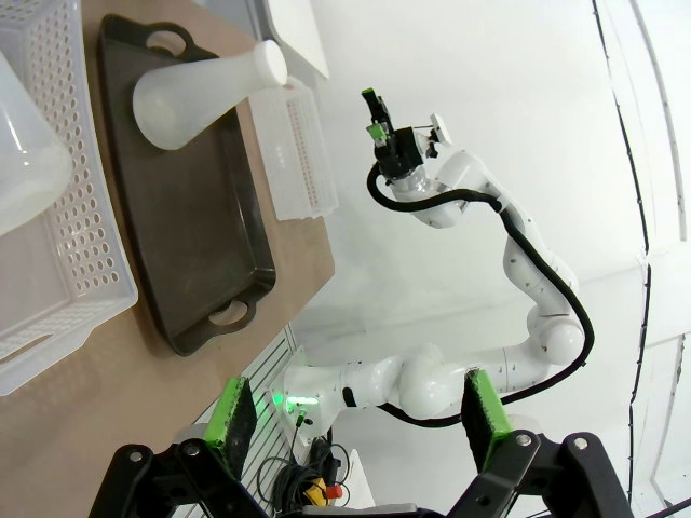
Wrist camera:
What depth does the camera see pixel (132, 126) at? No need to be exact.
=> 0.38 m
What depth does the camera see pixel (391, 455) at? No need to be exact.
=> 1.96 m
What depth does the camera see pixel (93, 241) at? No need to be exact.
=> 0.26 m
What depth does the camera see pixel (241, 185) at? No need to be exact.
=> 0.59 m
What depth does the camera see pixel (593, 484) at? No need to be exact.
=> 0.07 m
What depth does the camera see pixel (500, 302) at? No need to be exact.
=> 1.75 m
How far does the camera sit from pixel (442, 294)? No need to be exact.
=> 1.80 m
